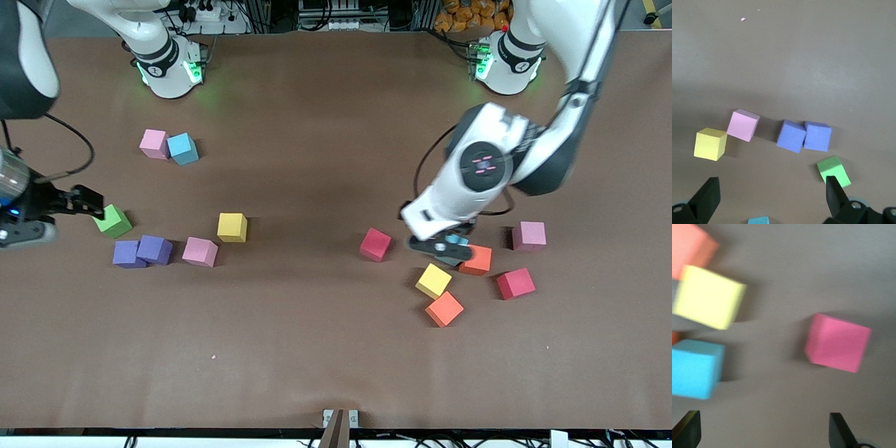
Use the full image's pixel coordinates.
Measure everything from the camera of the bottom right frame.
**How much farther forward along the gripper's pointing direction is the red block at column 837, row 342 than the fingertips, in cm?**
11.5 centimetres

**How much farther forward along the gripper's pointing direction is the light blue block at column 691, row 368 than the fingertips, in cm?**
11.5 centimetres

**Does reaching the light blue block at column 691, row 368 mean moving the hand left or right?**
Left

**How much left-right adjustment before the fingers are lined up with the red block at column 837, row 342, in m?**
0.084 metres right

